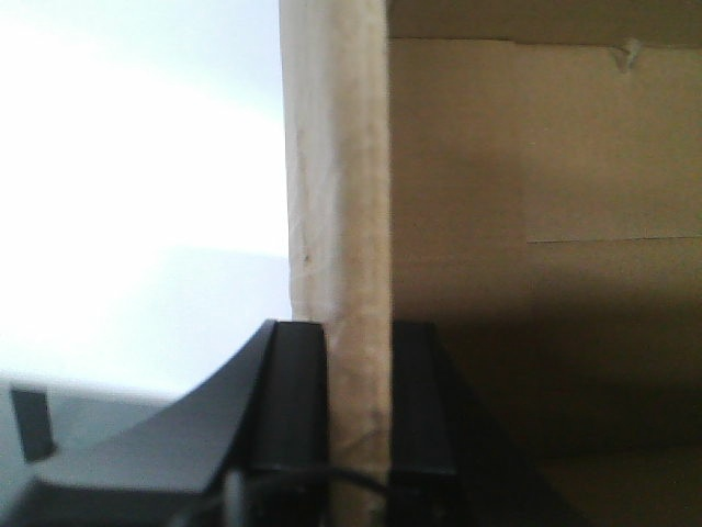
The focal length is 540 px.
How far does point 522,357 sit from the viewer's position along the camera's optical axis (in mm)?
328

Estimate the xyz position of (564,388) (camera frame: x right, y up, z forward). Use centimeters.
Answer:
(13.6, -9.0, 32.9)

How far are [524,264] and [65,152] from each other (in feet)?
1.117

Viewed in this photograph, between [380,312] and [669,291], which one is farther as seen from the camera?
[669,291]

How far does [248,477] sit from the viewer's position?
7.2 centimetres

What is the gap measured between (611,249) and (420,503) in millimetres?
307

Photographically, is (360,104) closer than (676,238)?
Yes

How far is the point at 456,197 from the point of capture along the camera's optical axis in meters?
0.324

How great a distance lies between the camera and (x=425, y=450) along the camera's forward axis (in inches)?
2.99

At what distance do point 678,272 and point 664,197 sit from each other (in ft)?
0.159

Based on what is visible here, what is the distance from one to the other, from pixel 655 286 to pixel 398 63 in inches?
8.24

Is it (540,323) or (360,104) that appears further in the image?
(540,323)

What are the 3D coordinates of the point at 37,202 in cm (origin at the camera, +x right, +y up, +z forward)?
(-22.0, 2.6, 40.3)

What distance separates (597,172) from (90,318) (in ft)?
1.160

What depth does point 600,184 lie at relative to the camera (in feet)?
1.105

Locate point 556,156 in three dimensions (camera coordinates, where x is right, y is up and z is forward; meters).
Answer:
(0.136, 0.051, 0.339)

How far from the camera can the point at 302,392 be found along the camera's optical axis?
87 mm

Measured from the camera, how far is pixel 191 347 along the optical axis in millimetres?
393

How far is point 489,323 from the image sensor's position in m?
0.329

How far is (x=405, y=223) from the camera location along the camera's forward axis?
0.322 metres

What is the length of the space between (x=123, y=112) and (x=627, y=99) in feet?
1.186
